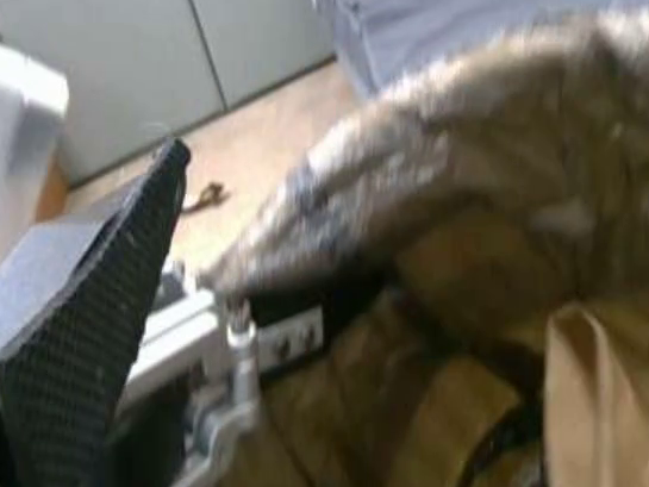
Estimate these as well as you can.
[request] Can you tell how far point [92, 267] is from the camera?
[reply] Looks like 8.8cm.
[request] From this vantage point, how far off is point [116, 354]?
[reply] Somewhere near 9.6cm.
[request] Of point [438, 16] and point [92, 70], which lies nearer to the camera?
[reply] The closer one is point [438, 16].
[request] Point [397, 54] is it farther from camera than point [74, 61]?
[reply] No
